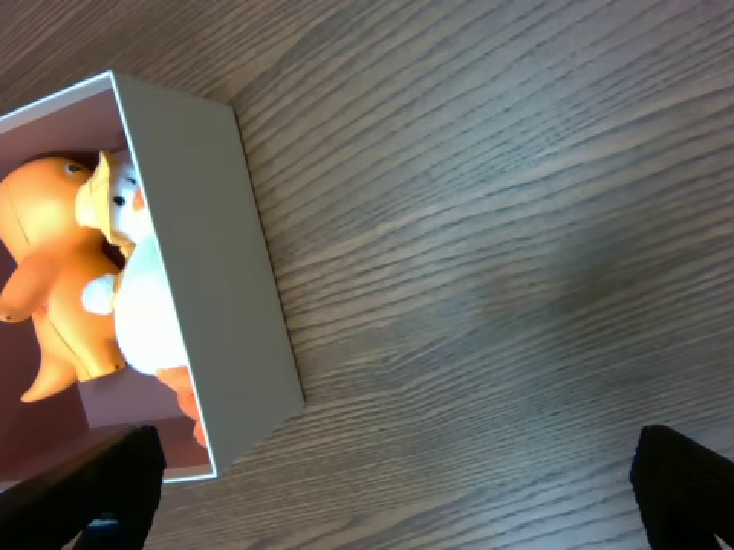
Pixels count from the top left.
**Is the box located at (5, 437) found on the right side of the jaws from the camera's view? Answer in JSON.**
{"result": false}

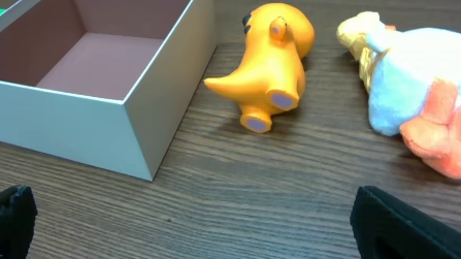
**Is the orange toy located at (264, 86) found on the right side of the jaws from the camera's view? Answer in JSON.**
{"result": true}

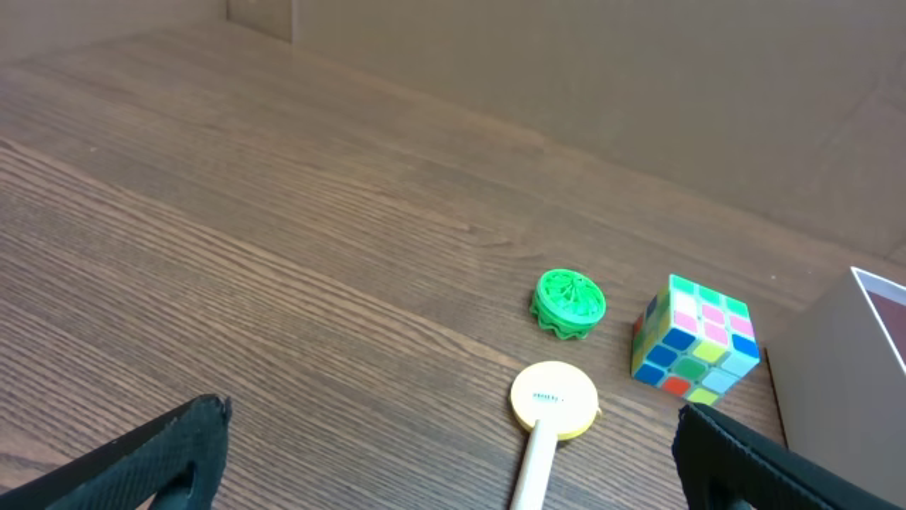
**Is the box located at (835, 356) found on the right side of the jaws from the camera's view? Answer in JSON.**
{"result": true}

